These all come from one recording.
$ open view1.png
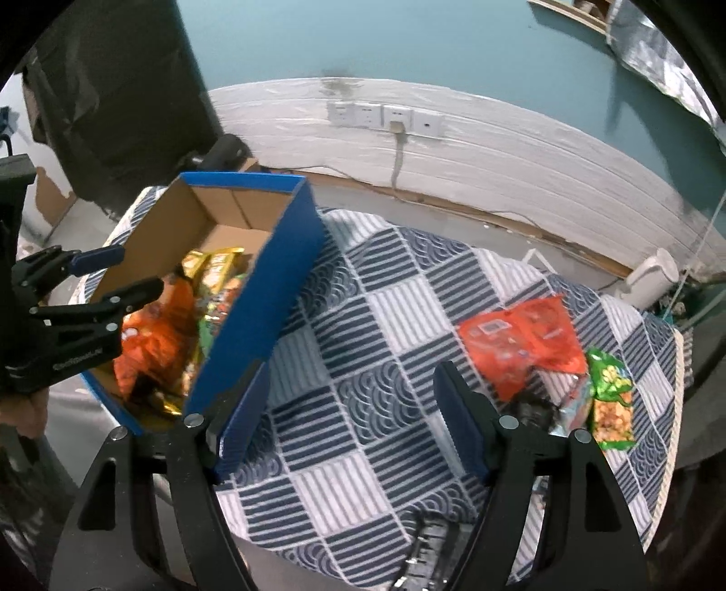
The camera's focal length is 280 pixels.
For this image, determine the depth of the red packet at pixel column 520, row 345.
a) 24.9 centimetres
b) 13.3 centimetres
a

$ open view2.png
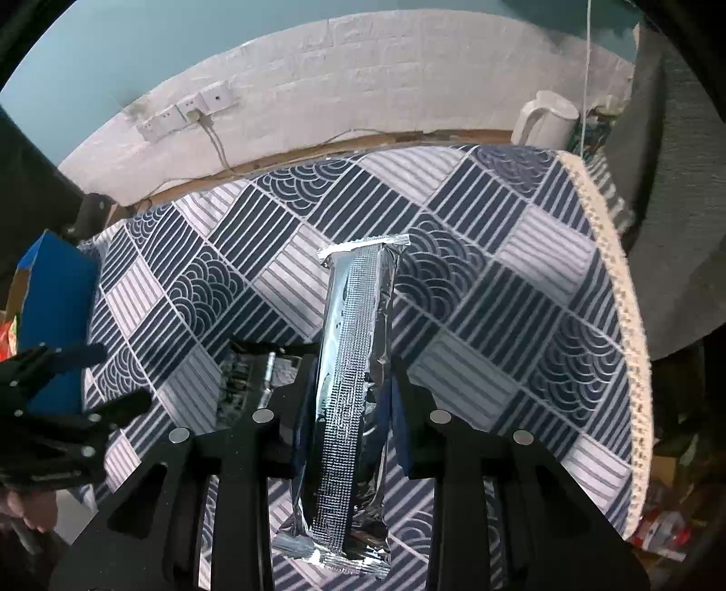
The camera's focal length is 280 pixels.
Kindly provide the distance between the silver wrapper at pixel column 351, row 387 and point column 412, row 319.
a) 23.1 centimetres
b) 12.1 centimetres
b

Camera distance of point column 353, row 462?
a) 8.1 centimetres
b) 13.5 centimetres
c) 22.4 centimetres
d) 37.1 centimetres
a

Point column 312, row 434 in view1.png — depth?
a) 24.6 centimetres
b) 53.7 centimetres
a

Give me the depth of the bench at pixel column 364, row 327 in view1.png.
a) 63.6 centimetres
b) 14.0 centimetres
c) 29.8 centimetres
c

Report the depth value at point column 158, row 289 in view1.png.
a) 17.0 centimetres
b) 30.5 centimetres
a

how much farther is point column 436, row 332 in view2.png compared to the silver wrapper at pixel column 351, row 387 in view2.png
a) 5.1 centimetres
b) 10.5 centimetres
b

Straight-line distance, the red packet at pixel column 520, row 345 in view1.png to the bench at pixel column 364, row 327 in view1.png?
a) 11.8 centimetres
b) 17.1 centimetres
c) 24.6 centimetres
b

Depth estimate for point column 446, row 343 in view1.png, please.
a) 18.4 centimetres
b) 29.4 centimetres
b

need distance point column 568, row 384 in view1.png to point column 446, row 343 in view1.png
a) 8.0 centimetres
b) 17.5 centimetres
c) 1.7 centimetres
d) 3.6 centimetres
b

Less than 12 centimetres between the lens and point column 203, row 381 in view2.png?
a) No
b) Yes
a

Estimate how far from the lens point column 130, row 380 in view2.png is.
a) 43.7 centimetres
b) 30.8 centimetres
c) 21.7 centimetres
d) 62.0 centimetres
c

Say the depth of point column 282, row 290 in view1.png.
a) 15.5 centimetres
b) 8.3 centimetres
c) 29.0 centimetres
c

